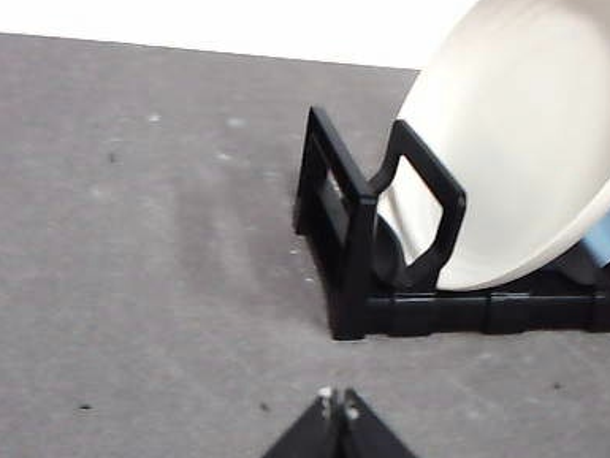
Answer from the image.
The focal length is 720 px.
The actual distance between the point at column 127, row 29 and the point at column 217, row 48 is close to 0.091 m.
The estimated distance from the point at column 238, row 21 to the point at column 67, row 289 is 0.470 m.
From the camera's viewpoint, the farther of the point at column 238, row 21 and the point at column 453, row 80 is the point at column 238, row 21.
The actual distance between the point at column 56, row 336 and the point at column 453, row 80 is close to 0.286 m.
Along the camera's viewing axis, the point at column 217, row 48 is 0.773 m out.
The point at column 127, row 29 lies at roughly 0.745 m from the camera.
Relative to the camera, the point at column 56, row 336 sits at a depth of 0.331 m.
